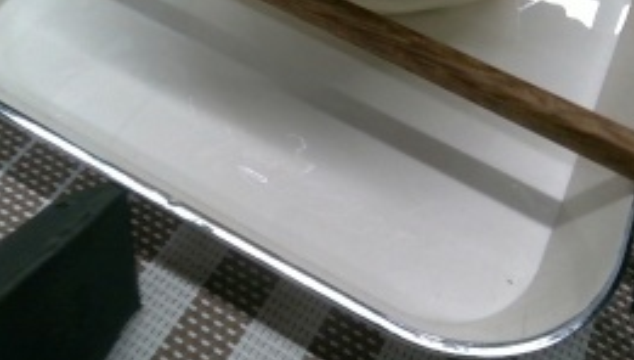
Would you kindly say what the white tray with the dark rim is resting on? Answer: The tray is resting on a woven checked mat or cloth.
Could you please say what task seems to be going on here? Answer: It seems that a long brown wooden stick is being handled at a tray, though the exact task isn't clear.
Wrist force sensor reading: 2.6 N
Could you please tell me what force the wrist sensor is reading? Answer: 2.6 N
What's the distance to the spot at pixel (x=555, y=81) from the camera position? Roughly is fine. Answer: roughly 12 centimetres
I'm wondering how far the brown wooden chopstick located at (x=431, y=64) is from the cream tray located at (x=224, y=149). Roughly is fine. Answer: roughly 5 centimetres
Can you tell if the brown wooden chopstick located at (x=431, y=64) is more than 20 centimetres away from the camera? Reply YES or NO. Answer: NO
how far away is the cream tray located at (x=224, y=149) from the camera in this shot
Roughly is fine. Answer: roughly 11 centimetres
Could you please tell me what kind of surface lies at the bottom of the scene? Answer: A brown and white checked woven surface
